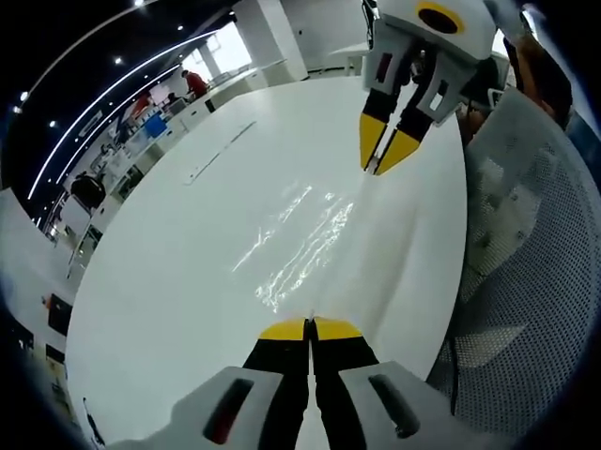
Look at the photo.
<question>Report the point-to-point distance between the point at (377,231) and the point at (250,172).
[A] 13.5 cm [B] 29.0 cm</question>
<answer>[B] 29.0 cm</answer>
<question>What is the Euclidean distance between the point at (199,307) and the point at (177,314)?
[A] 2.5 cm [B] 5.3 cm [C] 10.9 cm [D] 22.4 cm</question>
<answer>[B] 5.3 cm</answer>
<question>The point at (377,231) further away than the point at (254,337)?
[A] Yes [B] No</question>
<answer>[A] Yes</answer>
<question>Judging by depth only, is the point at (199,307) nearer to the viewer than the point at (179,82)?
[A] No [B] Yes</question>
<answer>[B] Yes</answer>
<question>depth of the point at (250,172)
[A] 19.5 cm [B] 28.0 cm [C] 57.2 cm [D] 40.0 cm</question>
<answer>[D] 40.0 cm</answer>
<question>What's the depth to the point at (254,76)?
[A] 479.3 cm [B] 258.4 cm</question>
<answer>[B] 258.4 cm</answer>
